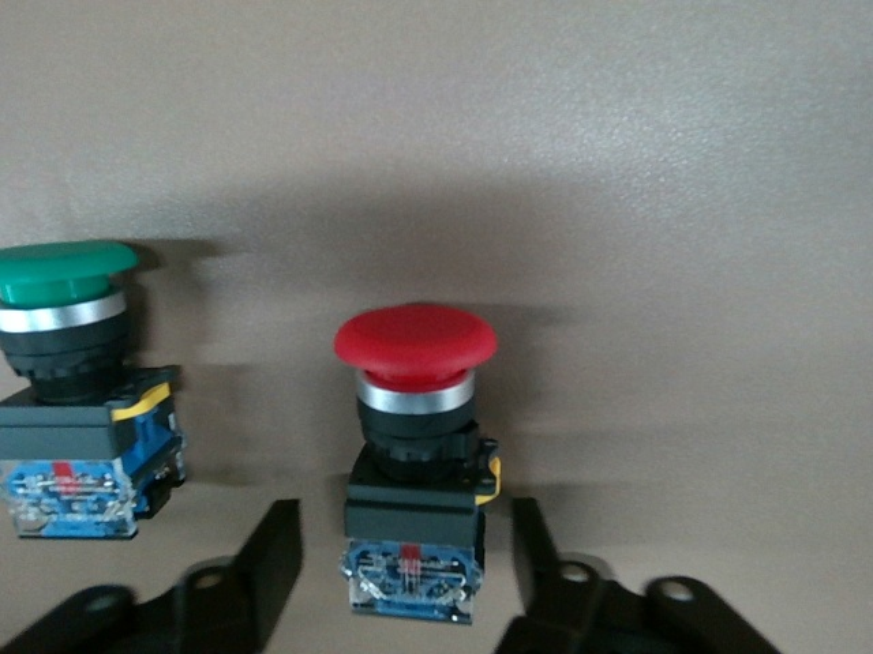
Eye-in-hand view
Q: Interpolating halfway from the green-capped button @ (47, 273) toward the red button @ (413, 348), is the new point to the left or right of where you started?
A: Right
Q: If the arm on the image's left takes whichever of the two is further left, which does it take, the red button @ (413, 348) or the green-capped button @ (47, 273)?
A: The green-capped button
